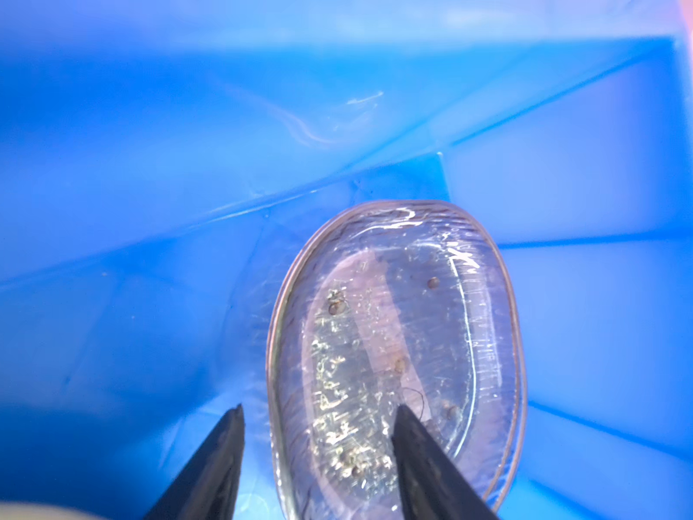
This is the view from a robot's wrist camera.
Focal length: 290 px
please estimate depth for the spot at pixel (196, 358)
0.100 m.
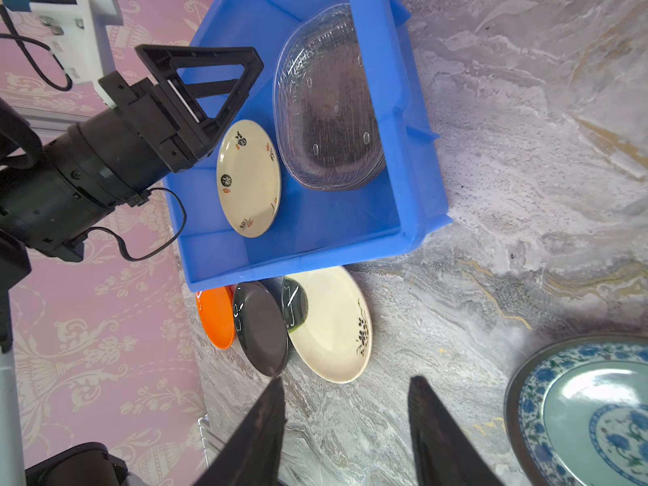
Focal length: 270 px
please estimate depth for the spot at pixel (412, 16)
0.228 m.
